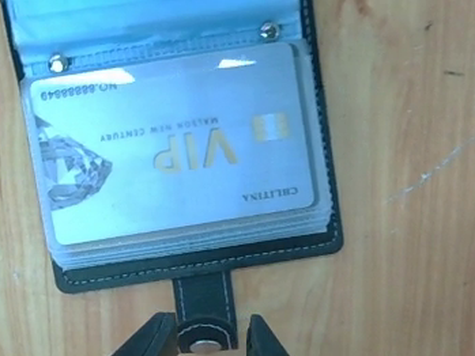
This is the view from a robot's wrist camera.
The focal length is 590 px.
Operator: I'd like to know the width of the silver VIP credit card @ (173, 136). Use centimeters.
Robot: 5.4 centimeters wide.
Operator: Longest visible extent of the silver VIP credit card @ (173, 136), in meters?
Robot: 0.088 meters, roughly.
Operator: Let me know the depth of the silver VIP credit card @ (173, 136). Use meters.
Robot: Somewhere near 0.190 meters.
